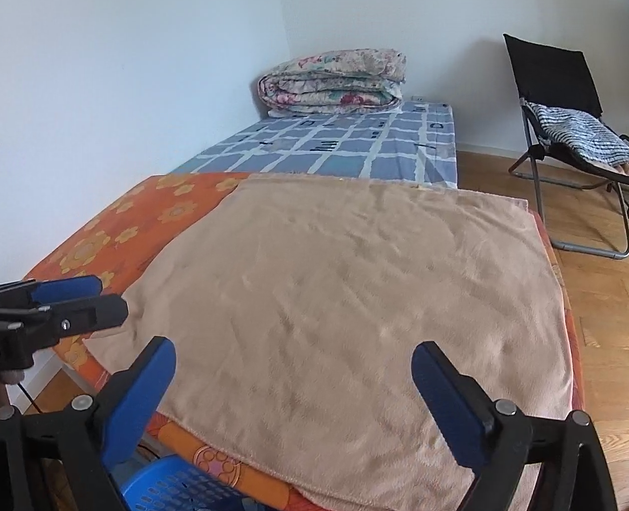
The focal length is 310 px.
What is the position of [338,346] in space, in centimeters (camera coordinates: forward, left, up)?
(33.8, -2.8, -10.3)

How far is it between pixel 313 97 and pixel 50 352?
1.54 metres

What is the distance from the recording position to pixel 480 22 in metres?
1.16

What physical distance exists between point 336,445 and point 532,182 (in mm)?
1622

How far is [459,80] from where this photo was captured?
143.0cm

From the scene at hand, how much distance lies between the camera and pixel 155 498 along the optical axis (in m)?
0.28

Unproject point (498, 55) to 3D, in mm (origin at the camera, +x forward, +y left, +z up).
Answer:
(1233, -1066, 1113)

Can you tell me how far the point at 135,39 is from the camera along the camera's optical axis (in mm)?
751

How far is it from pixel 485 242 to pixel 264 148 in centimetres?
86.1

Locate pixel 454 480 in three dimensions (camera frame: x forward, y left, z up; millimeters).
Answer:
(208, -134, -207)

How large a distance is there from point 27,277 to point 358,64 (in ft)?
4.89

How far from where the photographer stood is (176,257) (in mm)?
504

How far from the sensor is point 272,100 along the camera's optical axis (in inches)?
56.53

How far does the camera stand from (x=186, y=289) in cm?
43.8

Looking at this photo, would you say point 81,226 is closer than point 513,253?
No

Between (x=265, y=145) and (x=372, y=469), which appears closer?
(x=372, y=469)

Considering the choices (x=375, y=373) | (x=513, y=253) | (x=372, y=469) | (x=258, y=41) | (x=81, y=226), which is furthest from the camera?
(x=258, y=41)

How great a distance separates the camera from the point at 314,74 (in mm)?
1302

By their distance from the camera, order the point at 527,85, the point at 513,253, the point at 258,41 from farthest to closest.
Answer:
the point at 258,41
the point at 527,85
the point at 513,253

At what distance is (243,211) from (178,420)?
422 mm

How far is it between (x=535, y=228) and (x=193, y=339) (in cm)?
60.9

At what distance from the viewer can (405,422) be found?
0.860ft

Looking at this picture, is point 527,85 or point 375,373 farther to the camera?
point 527,85
